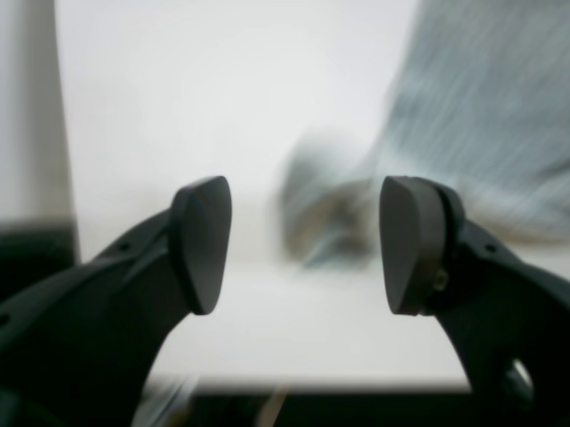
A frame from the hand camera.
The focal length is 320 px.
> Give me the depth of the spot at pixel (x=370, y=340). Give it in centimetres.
23.0 cm
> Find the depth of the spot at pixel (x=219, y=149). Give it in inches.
10.4 in
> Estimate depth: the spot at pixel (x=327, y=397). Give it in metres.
0.241 m
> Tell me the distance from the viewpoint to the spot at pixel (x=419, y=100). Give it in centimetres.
20.8 cm
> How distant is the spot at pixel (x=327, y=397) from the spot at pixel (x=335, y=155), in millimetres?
183 mm
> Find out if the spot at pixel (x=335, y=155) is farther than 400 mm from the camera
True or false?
False
